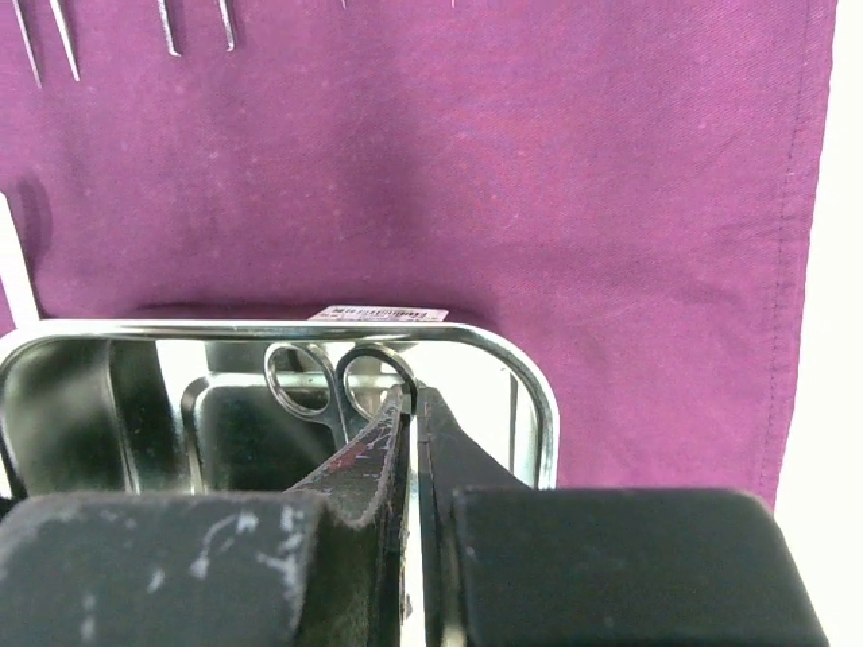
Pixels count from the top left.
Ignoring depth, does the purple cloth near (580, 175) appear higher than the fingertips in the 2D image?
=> Yes.
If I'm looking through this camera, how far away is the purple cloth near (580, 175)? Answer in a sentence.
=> I'd say 16.0 centimetres.
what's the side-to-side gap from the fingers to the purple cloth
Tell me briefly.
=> Roughly 4.9 centimetres to the right for the purple cloth.
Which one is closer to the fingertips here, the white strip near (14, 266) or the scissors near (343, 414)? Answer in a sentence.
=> It's the scissors that's closer.
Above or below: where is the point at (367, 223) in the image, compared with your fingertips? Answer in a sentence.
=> In the image, the point at (367, 223) is above the fingertips.
